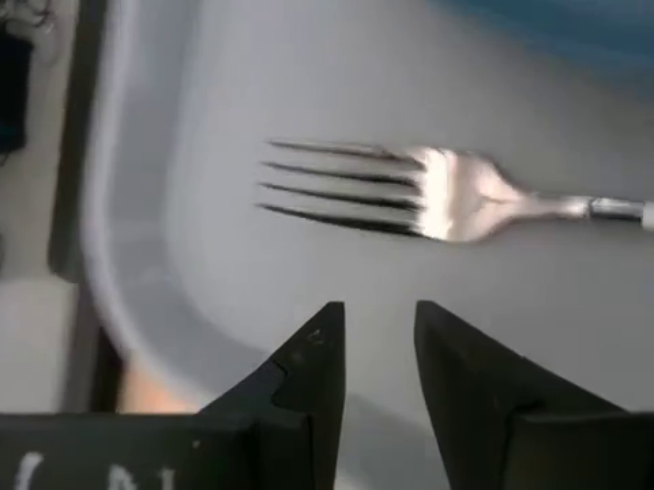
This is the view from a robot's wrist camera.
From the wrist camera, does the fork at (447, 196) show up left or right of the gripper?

right

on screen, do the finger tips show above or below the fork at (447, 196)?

below

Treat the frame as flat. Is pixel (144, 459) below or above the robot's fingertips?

below

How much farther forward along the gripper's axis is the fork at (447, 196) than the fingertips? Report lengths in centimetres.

2.4

